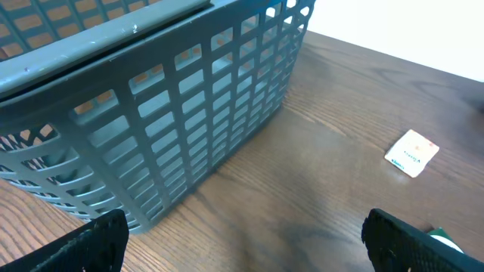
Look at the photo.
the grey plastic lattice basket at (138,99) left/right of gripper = Left.
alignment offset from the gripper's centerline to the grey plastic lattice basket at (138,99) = Left: 7.0 centimeters / up: 2.2 centimeters.
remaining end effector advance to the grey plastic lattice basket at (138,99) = 8.8 centimeters.
